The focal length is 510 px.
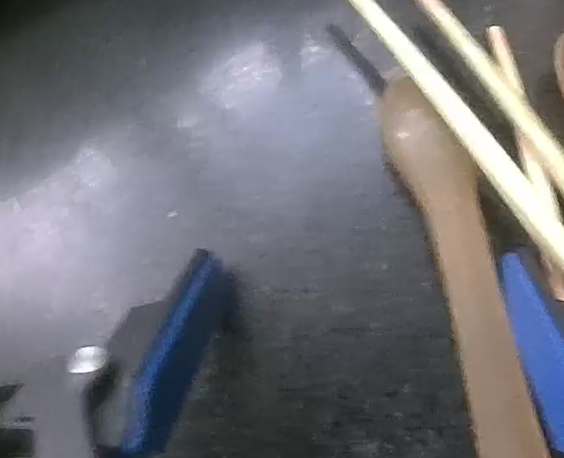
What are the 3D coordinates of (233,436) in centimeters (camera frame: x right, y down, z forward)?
(-1.4, 5.3, 12.2)

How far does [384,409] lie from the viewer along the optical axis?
119mm

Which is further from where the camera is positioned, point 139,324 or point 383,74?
point 383,74

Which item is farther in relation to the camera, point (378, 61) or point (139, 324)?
point (378, 61)

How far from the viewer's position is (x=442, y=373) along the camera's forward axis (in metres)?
0.119

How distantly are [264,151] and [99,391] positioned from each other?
0.275 ft

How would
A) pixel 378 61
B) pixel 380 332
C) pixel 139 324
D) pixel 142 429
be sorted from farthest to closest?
1. pixel 378 61
2. pixel 380 332
3. pixel 139 324
4. pixel 142 429

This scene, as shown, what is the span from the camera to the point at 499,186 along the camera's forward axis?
11.4cm

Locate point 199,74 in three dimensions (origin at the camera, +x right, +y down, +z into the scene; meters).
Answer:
(-0.026, -0.047, 0.152)

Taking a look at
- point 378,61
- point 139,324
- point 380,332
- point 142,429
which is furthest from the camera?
point 378,61

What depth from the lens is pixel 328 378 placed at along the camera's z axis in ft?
0.404

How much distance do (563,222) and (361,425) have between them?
74 mm

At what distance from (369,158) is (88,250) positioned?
0.279ft

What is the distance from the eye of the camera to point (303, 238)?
13.3 centimetres

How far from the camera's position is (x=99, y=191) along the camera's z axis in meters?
0.146

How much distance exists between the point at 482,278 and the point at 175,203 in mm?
84

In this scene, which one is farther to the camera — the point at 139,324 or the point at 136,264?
the point at 136,264

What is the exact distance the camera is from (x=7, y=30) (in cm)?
17.2

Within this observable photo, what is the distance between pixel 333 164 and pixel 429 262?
1.47 inches

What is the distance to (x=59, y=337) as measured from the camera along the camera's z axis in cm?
13.6

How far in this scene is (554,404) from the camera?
0.075m

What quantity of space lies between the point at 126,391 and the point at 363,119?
0.097m

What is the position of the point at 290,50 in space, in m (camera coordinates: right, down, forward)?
(0.002, -0.054, 0.150)
